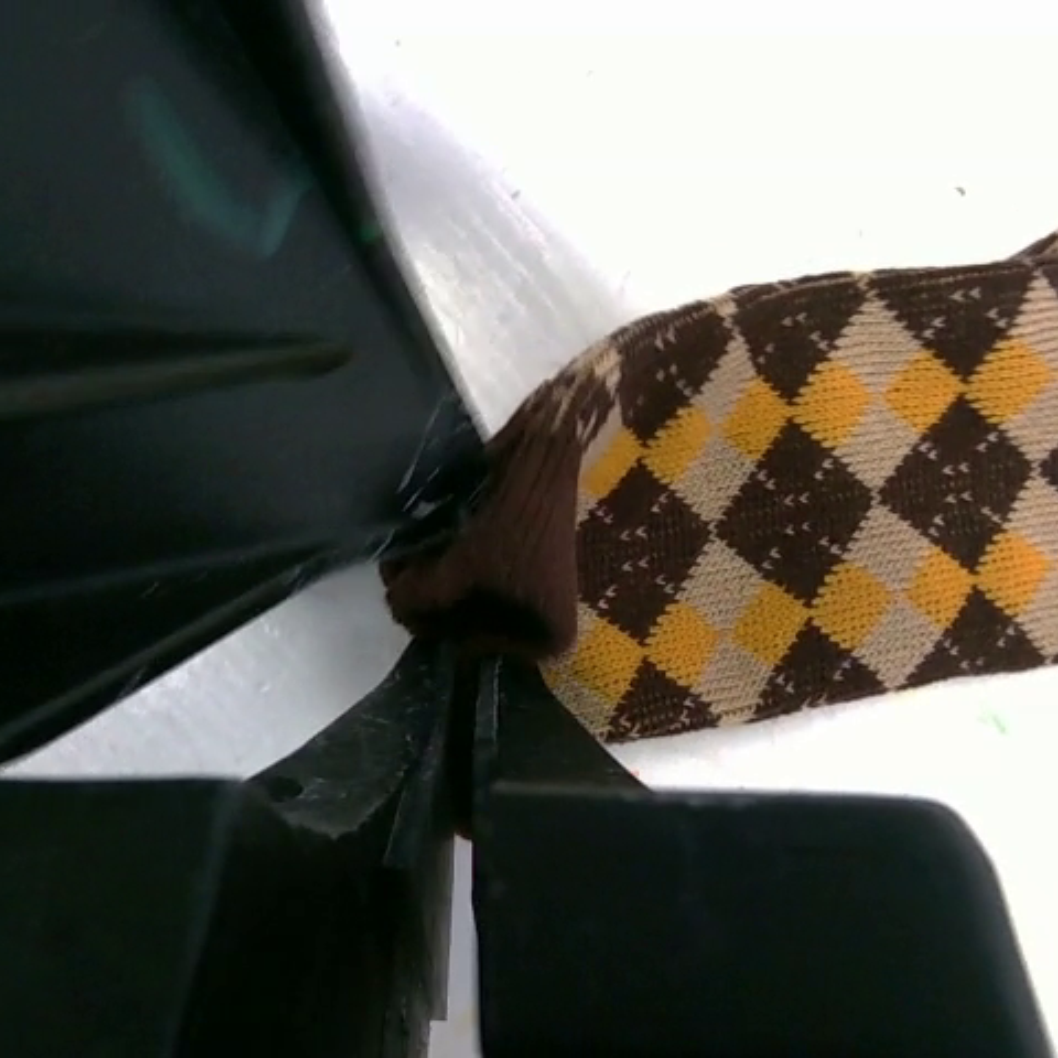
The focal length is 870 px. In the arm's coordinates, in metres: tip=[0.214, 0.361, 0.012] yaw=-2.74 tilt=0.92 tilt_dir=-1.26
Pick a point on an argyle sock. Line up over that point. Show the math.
Argyle sock: pixel (821, 490)
Where the gripper would land: (473, 628)
Gap right in the picture ≈ 0.060 m
Gap up in the picture ≈ 0.024 m
Picture right, in the arm's axes = (cos(yaw), sin(yaw)) = (cos(-2.74), sin(-2.74)) = (-0.920, -0.391)
Picture up, in the arm's axes = (-sin(yaw), cos(yaw)) = (0.391, -0.920)
Move = gap right × picture right + gap up × picture up = 0.060 × (-0.920, -0.391) + 0.024 × (0.391, -0.920) = (-0.046, -0.046) m
New position = tip + move = (0.214, 0.361) + (-0.046, -0.046) = (0.168, 0.315) m
Distance to move = √((-0.046)² + (-0.046)²) = 0.065 m
Lined up to begin with (within 0.02 m)? 0.065 ≥ 0.02, so no
